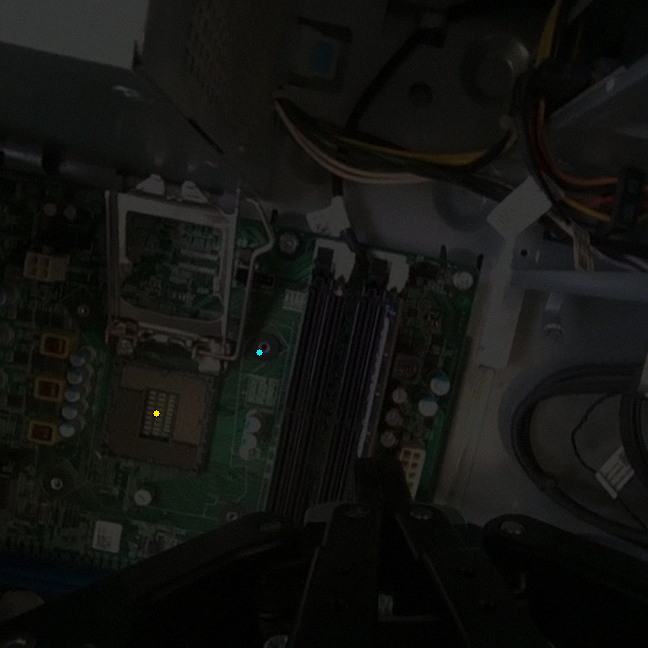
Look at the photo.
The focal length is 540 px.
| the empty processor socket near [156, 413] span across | 1.7 inches |
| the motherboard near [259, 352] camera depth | 8.6 inches |
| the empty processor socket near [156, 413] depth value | 8.7 inches |
